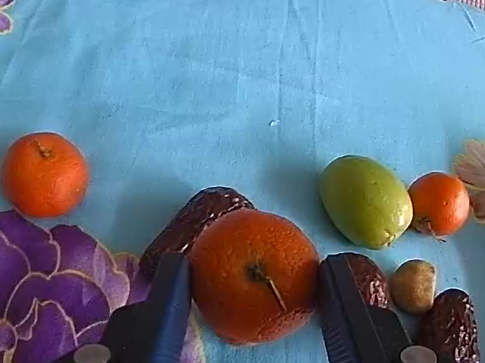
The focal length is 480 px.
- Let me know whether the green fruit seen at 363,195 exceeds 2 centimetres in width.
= yep
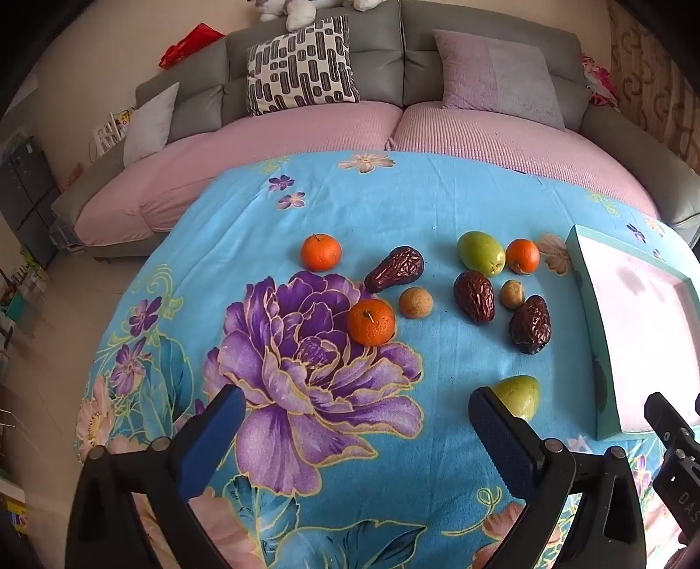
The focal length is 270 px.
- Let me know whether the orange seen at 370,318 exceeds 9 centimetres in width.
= nope
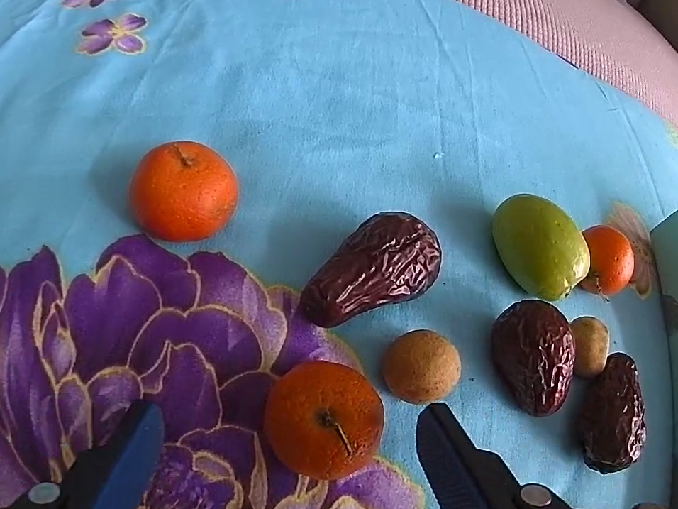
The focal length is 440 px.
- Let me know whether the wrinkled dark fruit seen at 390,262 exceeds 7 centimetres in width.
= nope
